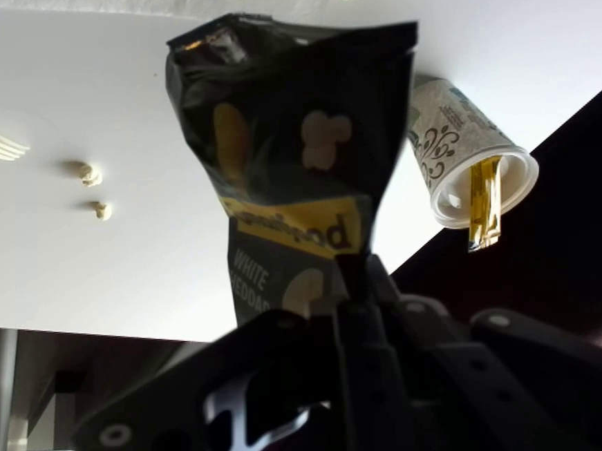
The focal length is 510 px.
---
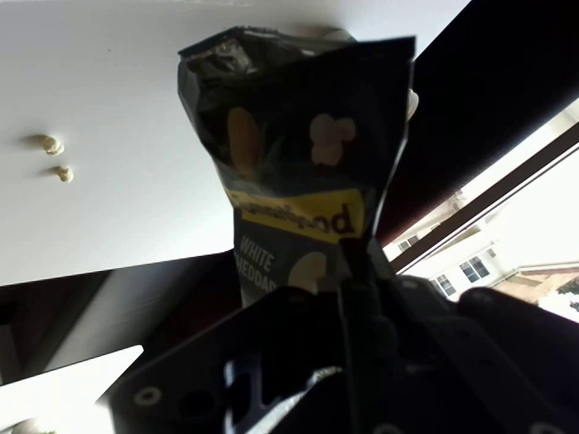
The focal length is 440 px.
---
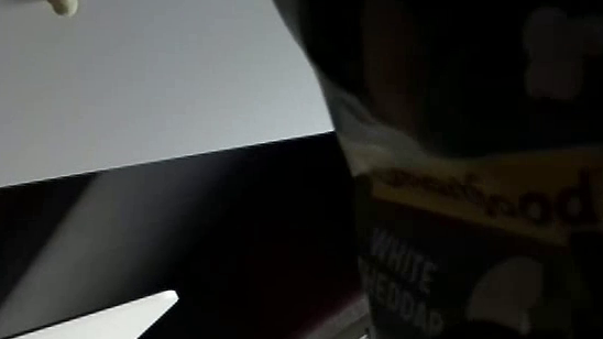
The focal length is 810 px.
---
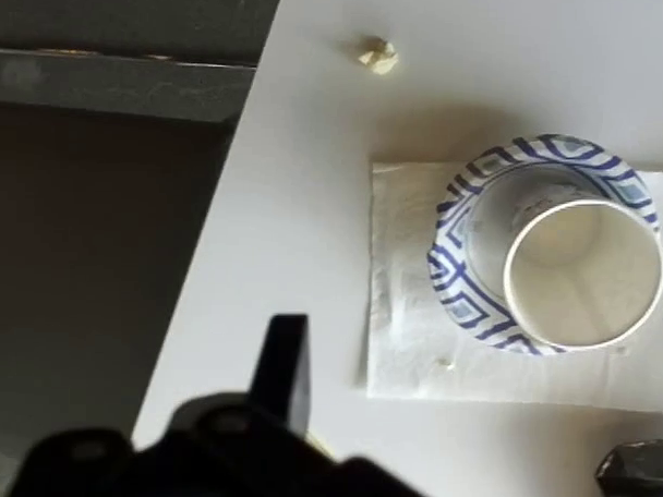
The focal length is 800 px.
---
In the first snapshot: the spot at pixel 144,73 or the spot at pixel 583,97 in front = The spot at pixel 144,73.
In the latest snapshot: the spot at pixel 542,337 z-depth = 18 inches.
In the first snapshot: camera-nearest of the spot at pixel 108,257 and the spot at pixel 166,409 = The spot at pixel 166,409.
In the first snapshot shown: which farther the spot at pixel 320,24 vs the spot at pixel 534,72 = The spot at pixel 534,72.
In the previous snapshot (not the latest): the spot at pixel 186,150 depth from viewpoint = 33 inches.
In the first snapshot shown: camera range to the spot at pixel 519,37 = 19 inches.
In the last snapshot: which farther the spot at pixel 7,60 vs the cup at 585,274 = The spot at pixel 7,60.
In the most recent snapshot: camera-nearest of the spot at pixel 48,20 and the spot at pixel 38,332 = The spot at pixel 38,332.
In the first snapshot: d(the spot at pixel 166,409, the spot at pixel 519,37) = 19 inches.
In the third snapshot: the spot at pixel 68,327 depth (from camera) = 49 inches.
